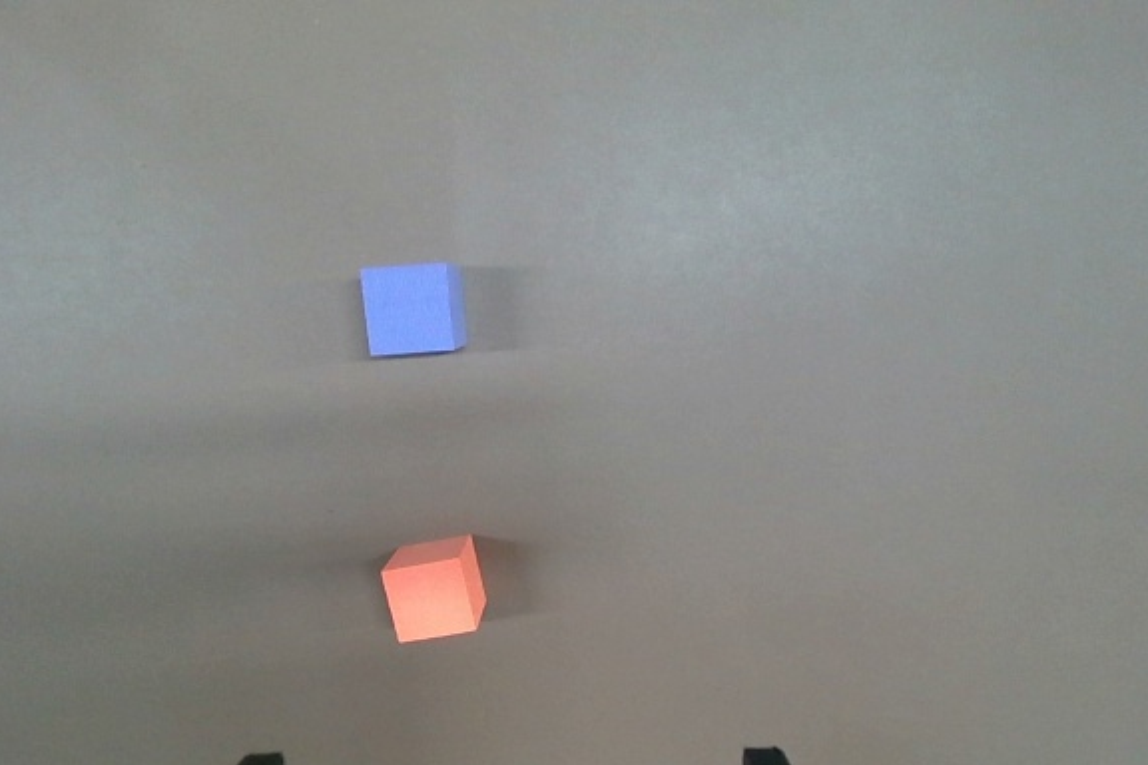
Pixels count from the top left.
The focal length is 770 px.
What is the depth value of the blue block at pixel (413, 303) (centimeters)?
53 centimeters.
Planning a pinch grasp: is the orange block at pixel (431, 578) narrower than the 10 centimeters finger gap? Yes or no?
Yes.
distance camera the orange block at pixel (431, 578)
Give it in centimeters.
59 centimeters.
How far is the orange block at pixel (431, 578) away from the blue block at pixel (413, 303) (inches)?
8 inches.
